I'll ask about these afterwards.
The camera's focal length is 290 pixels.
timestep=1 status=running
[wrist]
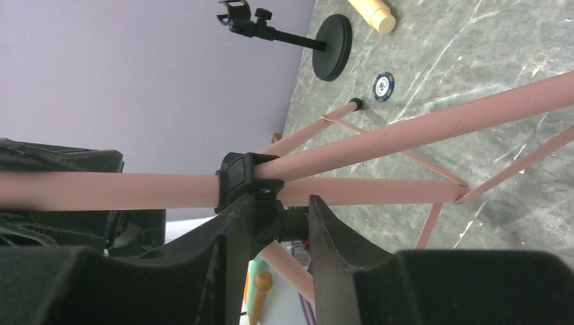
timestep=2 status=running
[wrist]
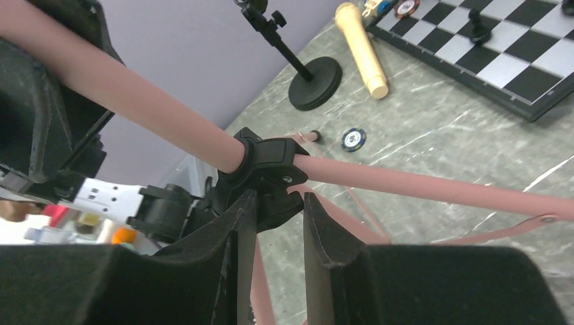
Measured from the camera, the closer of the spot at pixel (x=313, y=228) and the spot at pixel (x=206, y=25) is the spot at pixel (x=313, y=228).
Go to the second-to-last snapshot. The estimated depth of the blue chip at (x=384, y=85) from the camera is 0.403 m.
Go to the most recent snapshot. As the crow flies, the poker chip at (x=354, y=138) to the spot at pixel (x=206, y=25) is 0.391 m.
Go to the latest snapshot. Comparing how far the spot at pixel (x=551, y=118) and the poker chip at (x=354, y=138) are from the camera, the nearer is the spot at pixel (x=551, y=118).
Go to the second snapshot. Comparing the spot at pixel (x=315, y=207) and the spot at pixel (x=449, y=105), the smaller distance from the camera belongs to the spot at pixel (x=315, y=207).
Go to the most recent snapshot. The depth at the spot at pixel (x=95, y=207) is 0.419 m.
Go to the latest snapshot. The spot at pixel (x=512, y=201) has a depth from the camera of 0.150 m.
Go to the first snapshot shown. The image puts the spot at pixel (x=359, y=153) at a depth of 0.146 m.
